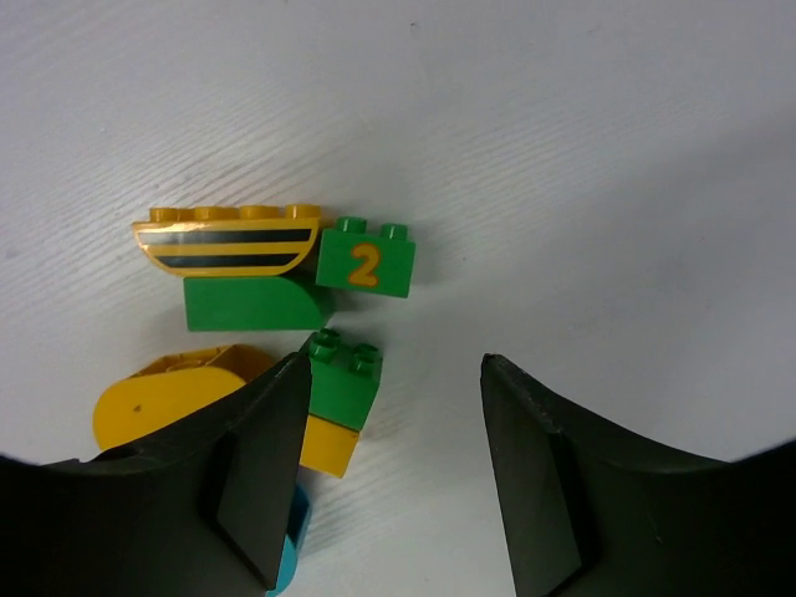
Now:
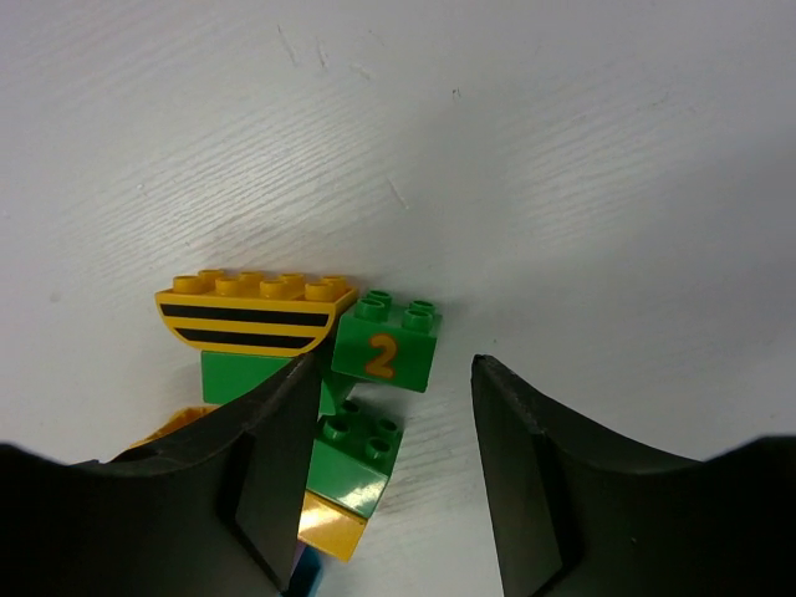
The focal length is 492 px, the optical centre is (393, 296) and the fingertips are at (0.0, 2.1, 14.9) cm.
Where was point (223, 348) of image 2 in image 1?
[206, 273]
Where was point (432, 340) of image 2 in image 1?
[412, 246]
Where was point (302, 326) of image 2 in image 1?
[286, 243]
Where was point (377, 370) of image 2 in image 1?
[361, 279]
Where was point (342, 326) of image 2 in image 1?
[325, 240]
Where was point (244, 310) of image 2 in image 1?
[226, 232]
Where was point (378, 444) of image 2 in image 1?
[363, 359]
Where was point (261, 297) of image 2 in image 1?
[242, 218]
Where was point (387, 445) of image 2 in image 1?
[372, 360]
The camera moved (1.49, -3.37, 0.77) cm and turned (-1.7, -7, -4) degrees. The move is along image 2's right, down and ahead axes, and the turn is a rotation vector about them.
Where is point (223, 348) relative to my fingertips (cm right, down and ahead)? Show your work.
In image 1: (206, 273)
Lens distortion: small
Without the rotation = (206, 273) rotated by (1.7, 7, 4) degrees = (274, 249)
Shift in y = 249 - 348 = -99 px
Pixels from centre = 249 - 296 = -47 px
Depth = (focal length * move down - pixels from centre * move ahead) / shift = (492 * (-3.37) - (-47) * 0.77) / (-99) = (-1658.04 - (-36.19)) / (-99) = -1621.85 / (-99) = 16.4 cm
Right of the camera = (x - centre x) * depth / focal length = (223 - 393) * 16.4 / 492 = -5.7 cm
Down from the camera = (y - centre y) * depth / focal length = (348 - 296) * 16.4 / 492 = 1.7 cm
Offset = (right, down, depth) - fingertips = (-5.7, 1.7, 16.4) - (0.0, 2.1, 14.9) = (-5.7, -0.4, 1.5) cm
Between the fingers? no
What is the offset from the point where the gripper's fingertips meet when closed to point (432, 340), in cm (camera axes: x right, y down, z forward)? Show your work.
In image 1: (412, 246)
Lens distortion: small
Without the rotation = (412, 246) rotated by (1.7, 7, 4) degrees = (477, 234)
Shift in y = 234 - 340 = -106 px
Pixels from centre = 234 - 296 = -62 px
Depth = (focal length * move down - pixels from centre * move ahead) / shift = (492 * (-3.37) - (-62) * 0.77) / (-106) = (-1658.04 - (-47.74)) / (-106) = -1610.3 / (-106) = 15.2 cm
Right of the camera = (x - centre x) * depth / focal length = (432 - 393) * 15.2 / 492 = 1.2 cm
Down from the camera = (y - centre y) * depth / focal length = (340 - 296) * 15.2 / 492 = 1.4 cm
Offset = (right, down, depth) - fingertips = (1.2, 1.4, 15.2) - (0.0, 2.1, 14.9) = (1.2, -0.7, 0.3) cm
Between the fingers? maybe
